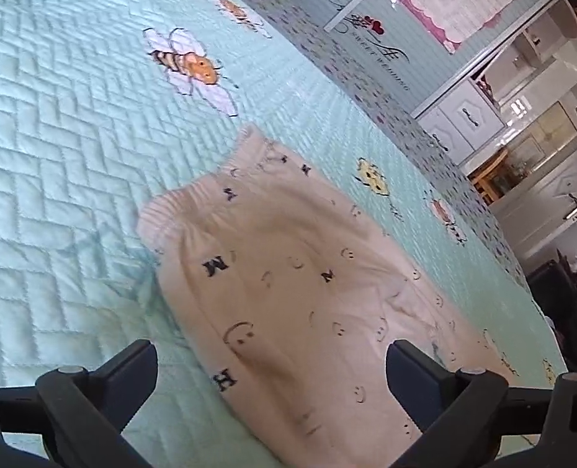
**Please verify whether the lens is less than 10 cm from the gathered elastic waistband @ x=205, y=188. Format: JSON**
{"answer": false}

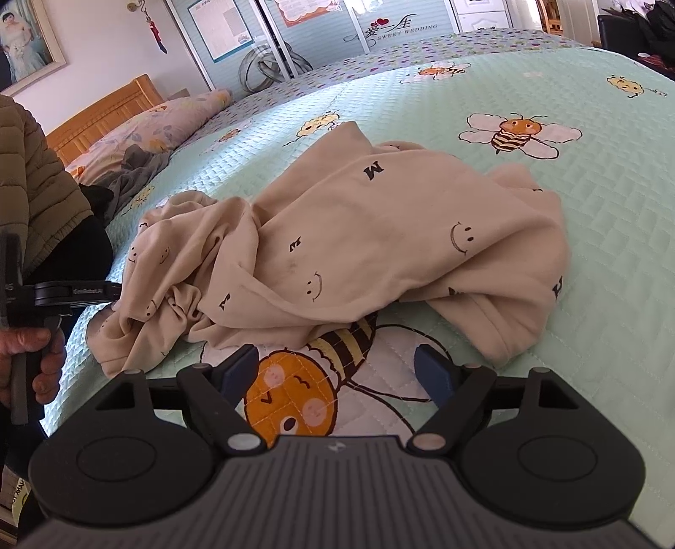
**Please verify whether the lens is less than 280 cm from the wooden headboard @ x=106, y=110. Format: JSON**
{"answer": true}

